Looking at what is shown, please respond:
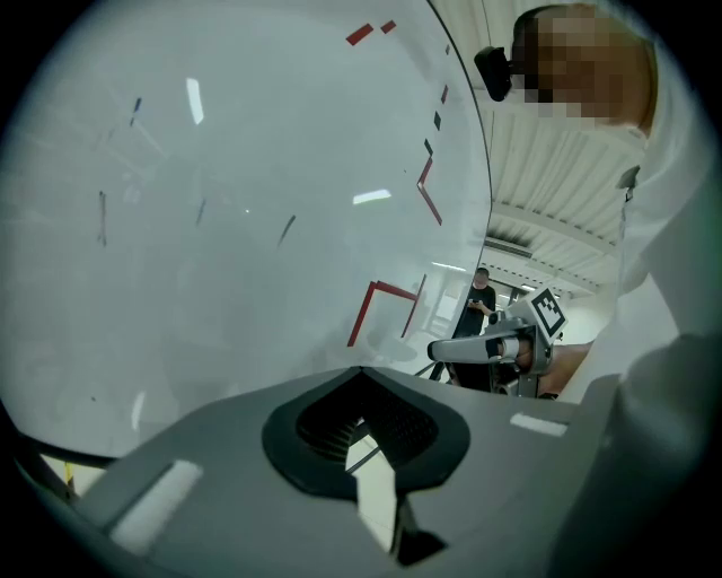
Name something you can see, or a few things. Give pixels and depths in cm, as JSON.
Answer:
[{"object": "person", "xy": [481, 298], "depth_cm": 203.1}]

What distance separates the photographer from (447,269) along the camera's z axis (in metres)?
0.387

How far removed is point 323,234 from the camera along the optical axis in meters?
0.128

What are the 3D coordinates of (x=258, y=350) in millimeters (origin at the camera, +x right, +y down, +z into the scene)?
(-79, 50, 114)

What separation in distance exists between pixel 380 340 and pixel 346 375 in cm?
15.3

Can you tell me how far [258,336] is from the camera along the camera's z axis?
0.368 ft

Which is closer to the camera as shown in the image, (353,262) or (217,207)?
(217,207)

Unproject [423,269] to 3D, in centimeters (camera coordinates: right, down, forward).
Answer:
(10.6, -2.9, 28.3)

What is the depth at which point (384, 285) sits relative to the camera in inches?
8.21

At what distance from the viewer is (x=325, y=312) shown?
0.502ft

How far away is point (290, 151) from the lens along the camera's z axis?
89mm

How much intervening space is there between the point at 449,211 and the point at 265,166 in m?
0.332

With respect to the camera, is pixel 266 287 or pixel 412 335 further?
pixel 412 335

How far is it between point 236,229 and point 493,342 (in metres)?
0.253

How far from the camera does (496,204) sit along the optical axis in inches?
85.33

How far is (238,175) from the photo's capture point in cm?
7.4

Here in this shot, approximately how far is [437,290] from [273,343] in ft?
1.161

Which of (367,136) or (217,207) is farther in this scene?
(367,136)
